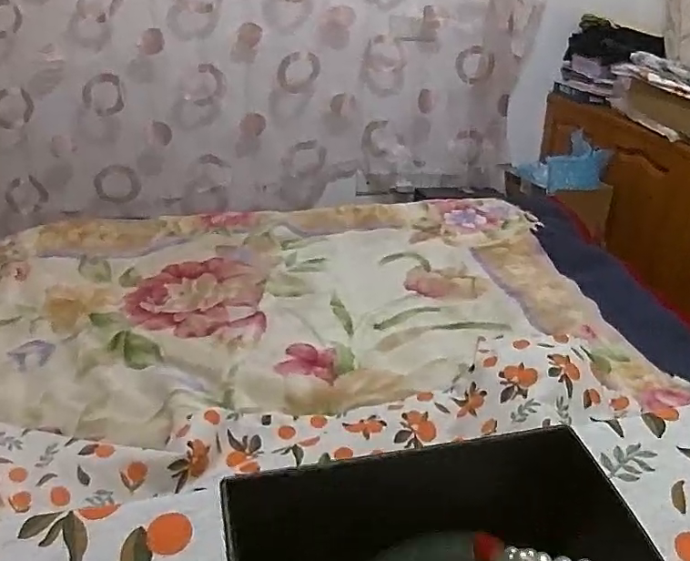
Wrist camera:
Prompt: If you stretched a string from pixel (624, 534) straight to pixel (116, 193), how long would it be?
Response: 1.95 metres

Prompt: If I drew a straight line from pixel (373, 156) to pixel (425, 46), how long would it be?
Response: 0.45 metres

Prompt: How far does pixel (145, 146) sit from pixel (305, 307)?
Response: 1.18 metres

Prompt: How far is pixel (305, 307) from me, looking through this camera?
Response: 0.94 metres

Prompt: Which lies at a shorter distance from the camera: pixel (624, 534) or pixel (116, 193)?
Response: pixel (624, 534)

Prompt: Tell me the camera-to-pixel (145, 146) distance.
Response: 1.80 metres

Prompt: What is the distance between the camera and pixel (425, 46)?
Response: 1.88 metres

